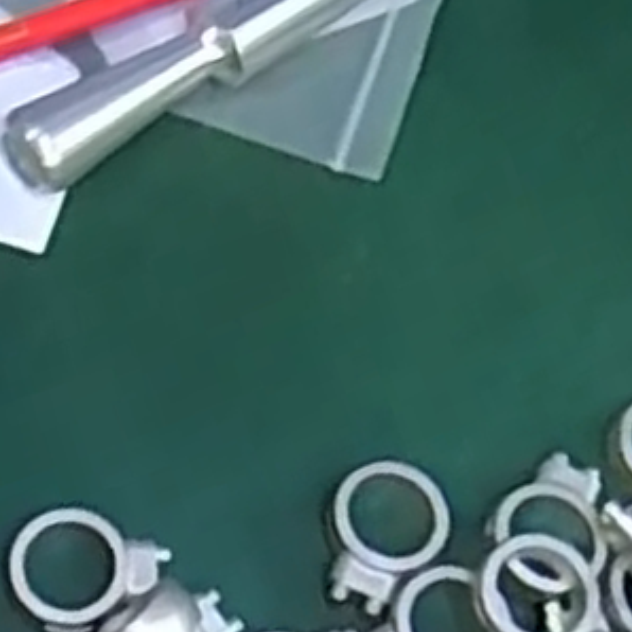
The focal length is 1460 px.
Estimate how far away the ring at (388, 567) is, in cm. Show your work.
Endpoints: (376, 460), (376, 617)
Physical size ≈ 3.4 cm
Size in the image = 617 - 460 = 157 px
Depth = focal length * physical size / size in the image = 1460 * 3.4 / 157 = 31.6 cm
